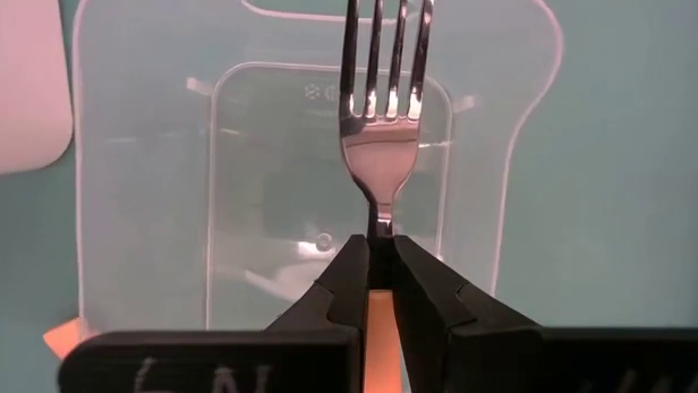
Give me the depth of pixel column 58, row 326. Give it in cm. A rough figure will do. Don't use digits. Nineteen centimetres.
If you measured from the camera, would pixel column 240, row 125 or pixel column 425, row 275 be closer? Pixel column 425, row 275.
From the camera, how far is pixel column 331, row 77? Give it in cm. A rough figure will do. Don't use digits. Eighteen centimetres.
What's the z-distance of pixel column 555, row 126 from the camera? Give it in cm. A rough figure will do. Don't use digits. Nineteen centimetres.
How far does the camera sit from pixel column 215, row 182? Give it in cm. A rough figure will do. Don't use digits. Nineteen centimetres.
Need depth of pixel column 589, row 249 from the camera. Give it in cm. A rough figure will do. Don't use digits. Nineteen centimetres.
